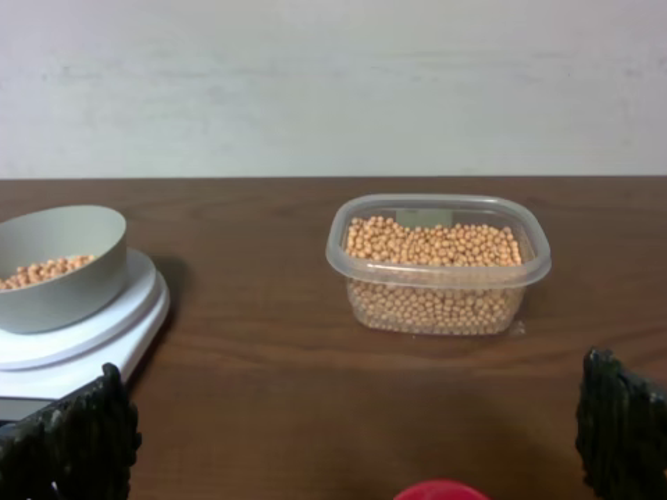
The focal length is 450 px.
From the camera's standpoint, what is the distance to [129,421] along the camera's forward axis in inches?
3.85

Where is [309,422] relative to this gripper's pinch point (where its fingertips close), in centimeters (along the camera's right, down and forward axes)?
(-1.7, 7.6, 19.3)

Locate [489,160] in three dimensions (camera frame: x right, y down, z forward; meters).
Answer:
(0.206, -0.118, 0.587)

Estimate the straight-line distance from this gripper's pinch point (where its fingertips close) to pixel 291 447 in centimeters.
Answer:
20.0

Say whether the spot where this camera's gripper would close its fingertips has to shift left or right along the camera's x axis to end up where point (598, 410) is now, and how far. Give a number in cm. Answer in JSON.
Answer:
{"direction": "right", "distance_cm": 4.7}

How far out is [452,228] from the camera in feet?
1.264

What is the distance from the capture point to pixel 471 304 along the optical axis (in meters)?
0.317

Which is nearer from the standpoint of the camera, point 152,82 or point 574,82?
point 574,82

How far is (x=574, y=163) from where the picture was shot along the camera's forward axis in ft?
1.895

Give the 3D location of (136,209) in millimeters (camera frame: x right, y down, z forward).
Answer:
(-246, -52, 569)

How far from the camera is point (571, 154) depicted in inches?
22.55

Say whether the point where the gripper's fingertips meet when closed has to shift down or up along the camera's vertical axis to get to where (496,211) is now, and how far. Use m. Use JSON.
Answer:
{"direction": "up", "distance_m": 0.066}

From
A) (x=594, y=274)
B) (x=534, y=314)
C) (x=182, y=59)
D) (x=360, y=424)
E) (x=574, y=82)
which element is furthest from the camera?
(x=182, y=59)

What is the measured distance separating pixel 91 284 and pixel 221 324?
10.4 centimetres

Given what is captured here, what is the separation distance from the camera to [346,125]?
58.4 centimetres

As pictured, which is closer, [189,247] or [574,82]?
[189,247]

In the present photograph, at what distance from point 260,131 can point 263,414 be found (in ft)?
1.333

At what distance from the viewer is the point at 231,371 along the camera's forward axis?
329 millimetres

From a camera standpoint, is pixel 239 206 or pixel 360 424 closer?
pixel 360 424

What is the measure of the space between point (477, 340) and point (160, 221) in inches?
15.10

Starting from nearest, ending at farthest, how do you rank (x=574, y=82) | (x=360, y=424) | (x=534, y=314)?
(x=360, y=424)
(x=534, y=314)
(x=574, y=82)

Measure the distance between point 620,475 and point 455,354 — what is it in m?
0.262

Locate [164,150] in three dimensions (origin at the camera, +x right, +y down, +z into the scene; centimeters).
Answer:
(-23.3, -13.8, 62.8)

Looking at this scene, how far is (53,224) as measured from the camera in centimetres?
37.5

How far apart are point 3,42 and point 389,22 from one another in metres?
0.488

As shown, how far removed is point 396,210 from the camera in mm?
389

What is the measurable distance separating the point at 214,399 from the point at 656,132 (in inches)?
23.42
